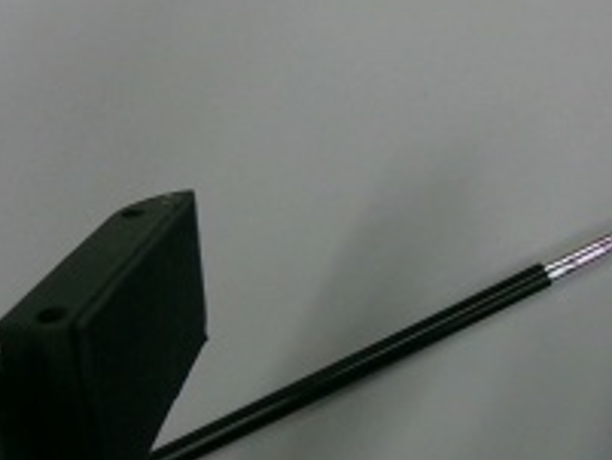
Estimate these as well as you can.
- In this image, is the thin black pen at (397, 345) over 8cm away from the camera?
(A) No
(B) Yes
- (B) Yes
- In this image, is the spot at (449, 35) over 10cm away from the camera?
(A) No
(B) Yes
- (B) Yes
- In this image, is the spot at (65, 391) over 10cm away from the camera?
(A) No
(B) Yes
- (A) No
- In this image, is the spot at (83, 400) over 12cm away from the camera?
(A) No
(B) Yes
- (A) No
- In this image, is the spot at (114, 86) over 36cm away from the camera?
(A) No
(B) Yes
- (A) No
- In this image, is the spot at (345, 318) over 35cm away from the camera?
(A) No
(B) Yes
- (A) No
